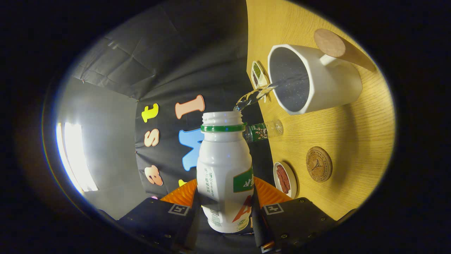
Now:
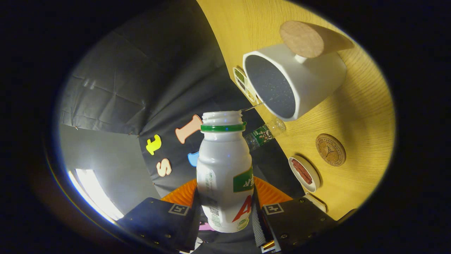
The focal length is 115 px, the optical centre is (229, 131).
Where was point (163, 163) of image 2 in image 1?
[152, 133]
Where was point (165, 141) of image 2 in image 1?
[162, 112]
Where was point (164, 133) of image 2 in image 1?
[163, 104]
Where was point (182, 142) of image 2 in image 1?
[178, 117]
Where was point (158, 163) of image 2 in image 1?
[147, 132]
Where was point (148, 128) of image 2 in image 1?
[150, 96]
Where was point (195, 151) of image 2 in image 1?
[187, 129]
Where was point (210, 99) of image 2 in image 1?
[219, 85]
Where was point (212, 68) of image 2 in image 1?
[232, 57]
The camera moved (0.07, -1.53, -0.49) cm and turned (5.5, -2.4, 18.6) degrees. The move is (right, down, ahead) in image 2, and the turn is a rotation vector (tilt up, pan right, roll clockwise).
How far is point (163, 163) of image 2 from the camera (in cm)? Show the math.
Match in image 1: (152, 133)
Lens distortion: too large to triangulate
Depth by eye ≈ 102.8 cm
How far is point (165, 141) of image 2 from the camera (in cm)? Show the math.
Match in image 1: (162, 112)
Lens distortion: too large to triangulate
Depth by eye ≈ 105.7 cm
